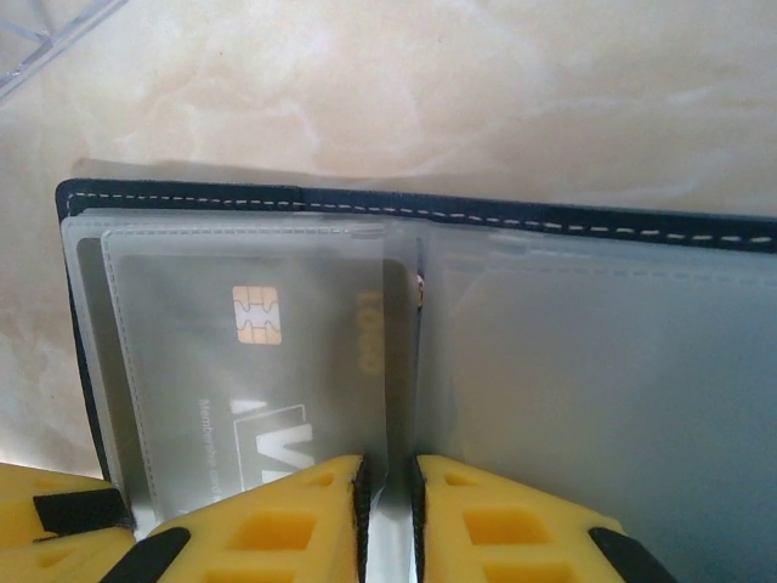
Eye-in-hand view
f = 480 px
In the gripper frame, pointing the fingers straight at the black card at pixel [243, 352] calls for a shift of 2.7 cm to the left and 2.5 cm up.
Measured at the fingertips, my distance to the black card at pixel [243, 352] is 3.7 cm.
